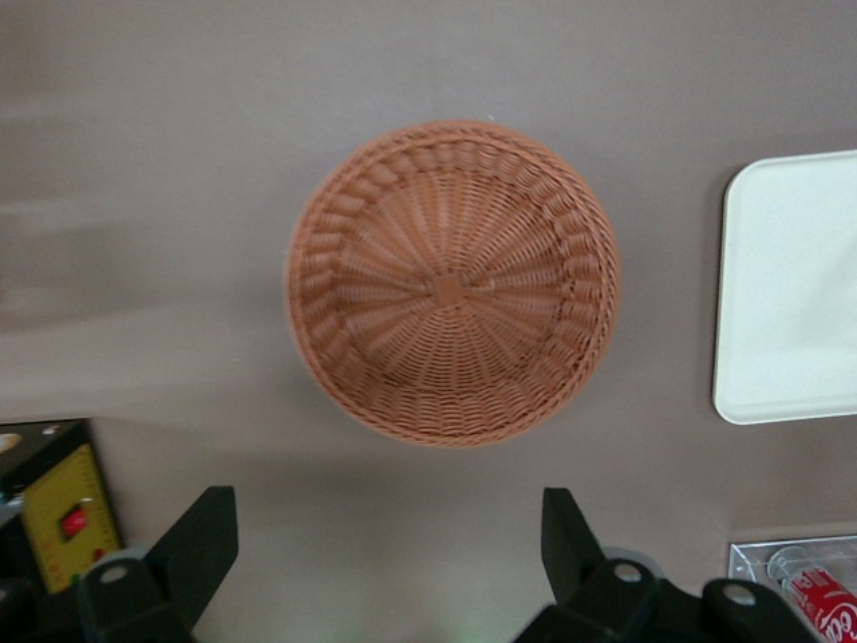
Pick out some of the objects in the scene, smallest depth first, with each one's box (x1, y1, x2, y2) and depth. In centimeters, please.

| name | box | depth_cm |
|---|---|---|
| yellow black electrical box | [0, 419, 122, 593] | 49.1 |
| brown wicker basket | [287, 121, 619, 447] | 49.4 |
| white tray | [714, 151, 857, 425] | 52.5 |

